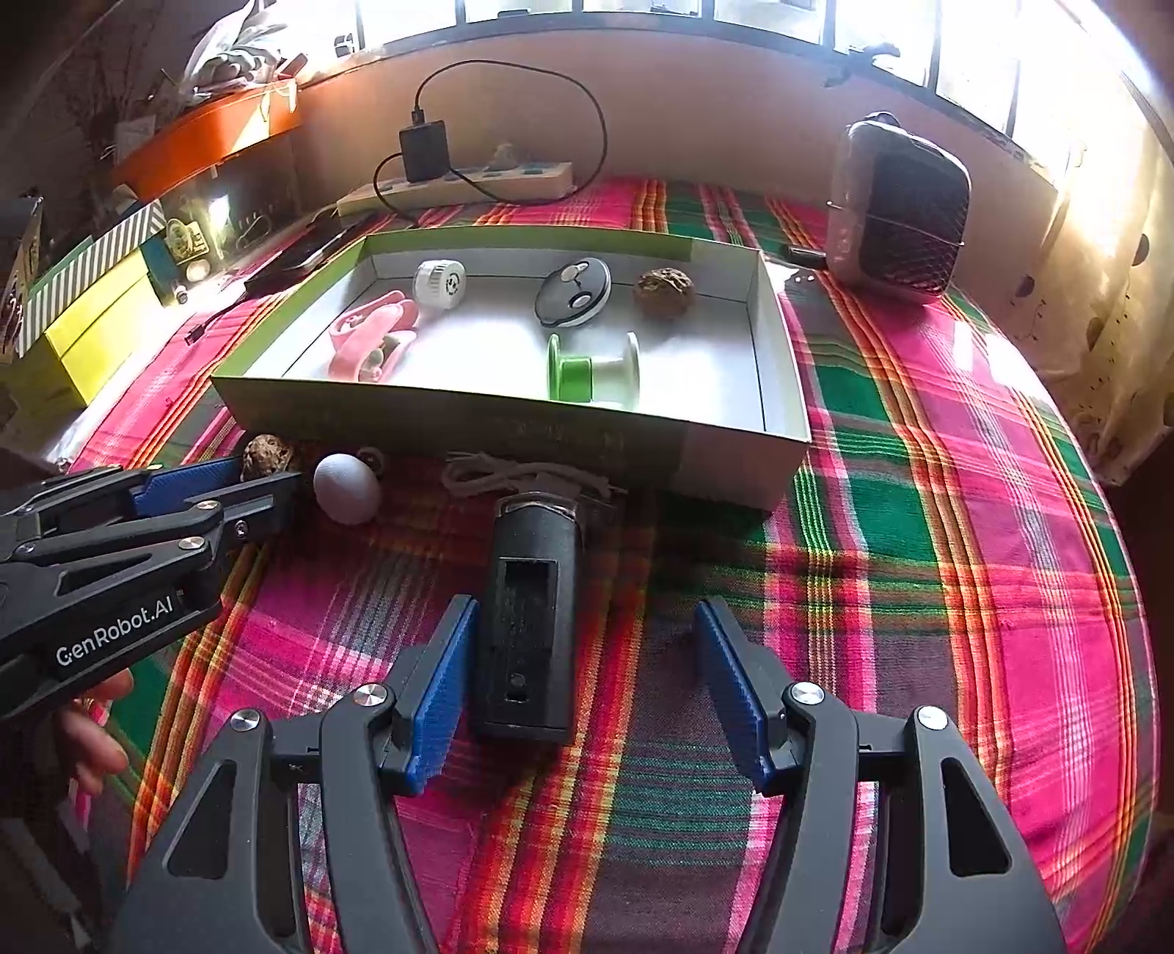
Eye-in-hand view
**Question:** Which way along the image's horizontal axis does the box located at (715,425) need to go to meet the black lighter? Reply with left or right.
**Answer:** left

**Question:** Which way does the walnut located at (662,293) need to move relative to the camera to reach the box located at (715,425), farther or closer?
**Answer:** closer

**Question:** Would you say the black lighter is wider than 1 cm?
**Answer:** yes

**Question:** Which way, closer to the camera or farther from it, must the walnut be carried to arrive at the black lighter?
**Answer:** closer

**Question:** Should the black lighter go down or up in the frame in order to reach the walnut?
**Answer:** up

